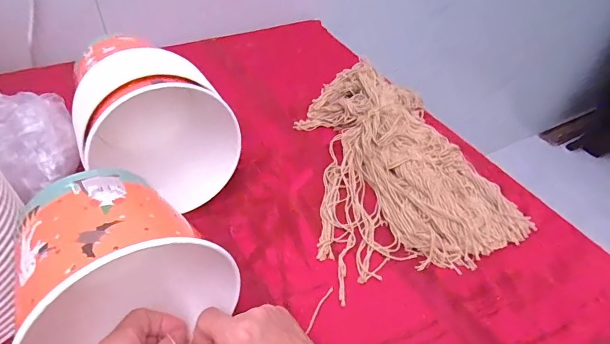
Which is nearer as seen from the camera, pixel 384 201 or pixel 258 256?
pixel 258 256

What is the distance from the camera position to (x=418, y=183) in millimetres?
522

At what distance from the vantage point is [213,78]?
27.18 inches

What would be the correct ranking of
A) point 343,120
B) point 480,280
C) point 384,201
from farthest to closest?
point 343,120
point 384,201
point 480,280

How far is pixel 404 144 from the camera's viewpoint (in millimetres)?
576

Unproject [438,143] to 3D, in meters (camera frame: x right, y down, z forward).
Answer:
(0.191, -0.040, 0.571)

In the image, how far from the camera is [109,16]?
0.76 meters

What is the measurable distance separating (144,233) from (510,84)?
683 mm

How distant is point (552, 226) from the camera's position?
496mm

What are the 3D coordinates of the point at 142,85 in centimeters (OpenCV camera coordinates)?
(-16.5, -8.8, 40.6)

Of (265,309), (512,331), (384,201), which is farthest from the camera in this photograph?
(384,201)

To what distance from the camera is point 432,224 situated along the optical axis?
0.48 metres

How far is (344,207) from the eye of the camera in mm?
508

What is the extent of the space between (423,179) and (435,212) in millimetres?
54

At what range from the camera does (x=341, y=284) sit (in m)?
0.43

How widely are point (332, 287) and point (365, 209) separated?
12.3cm

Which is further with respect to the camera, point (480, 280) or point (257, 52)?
point (257, 52)

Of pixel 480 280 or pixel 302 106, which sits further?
pixel 302 106

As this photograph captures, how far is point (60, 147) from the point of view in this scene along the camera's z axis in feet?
1.52

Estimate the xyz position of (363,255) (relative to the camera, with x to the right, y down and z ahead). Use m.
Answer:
(0.067, 0.096, 0.455)

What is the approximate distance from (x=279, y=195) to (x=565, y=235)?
14.18 inches

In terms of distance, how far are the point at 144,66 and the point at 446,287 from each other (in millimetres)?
425

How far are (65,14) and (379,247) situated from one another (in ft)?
2.22
